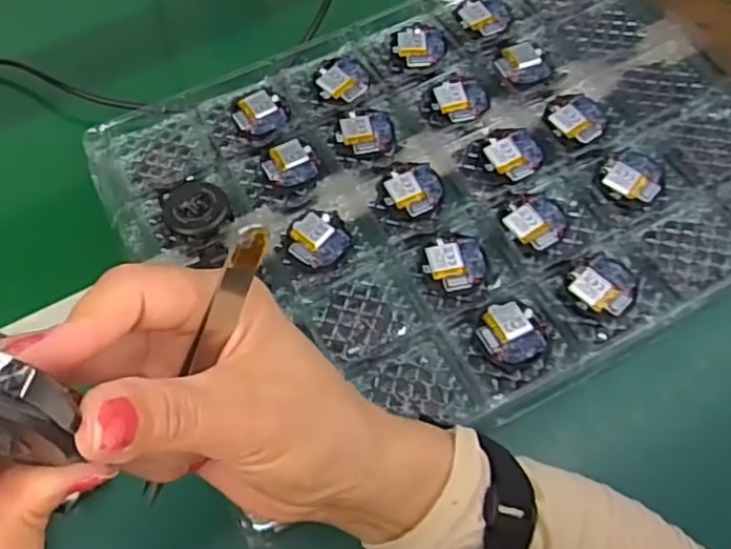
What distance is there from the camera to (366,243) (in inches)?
18.11

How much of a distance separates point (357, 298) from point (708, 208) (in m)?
0.240

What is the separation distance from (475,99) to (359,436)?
13.68 inches

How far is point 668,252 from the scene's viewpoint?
0.467 metres

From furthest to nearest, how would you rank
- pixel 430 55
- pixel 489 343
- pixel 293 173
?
pixel 430 55, pixel 293 173, pixel 489 343

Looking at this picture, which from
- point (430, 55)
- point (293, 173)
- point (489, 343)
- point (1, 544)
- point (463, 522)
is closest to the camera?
point (1, 544)

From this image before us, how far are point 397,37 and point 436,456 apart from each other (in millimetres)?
375

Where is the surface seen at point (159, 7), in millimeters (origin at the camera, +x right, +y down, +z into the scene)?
(-237, -307, 754)

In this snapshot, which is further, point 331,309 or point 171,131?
point 171,131

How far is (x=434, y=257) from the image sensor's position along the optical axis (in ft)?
1.484

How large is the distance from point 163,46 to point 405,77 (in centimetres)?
36.5

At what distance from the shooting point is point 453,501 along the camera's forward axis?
24.6 centimetres

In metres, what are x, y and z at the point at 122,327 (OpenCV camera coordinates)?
(-0.064, 0.014, 0.177)

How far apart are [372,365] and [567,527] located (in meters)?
0.166

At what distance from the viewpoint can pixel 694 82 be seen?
1.710 ft

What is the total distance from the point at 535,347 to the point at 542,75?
21.1 cm

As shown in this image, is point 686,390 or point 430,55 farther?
point 430,55

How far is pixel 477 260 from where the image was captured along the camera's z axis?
1.493 feet

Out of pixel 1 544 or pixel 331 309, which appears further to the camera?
pixel 331 309

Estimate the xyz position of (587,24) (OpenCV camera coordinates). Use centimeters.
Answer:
(17.2, -19.6, 55.1)

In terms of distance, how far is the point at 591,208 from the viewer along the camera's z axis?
478 mm

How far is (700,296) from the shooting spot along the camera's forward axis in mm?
443

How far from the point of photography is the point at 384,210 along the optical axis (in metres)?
0.473
